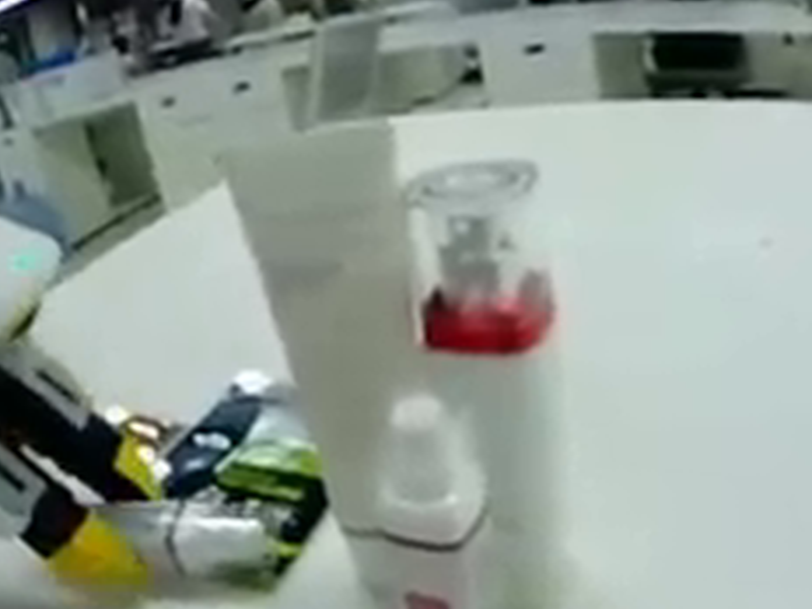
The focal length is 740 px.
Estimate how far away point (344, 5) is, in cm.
482.3
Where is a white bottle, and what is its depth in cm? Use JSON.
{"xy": [435, 484], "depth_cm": 19.6}
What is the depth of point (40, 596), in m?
0.343
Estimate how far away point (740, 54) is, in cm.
265.9
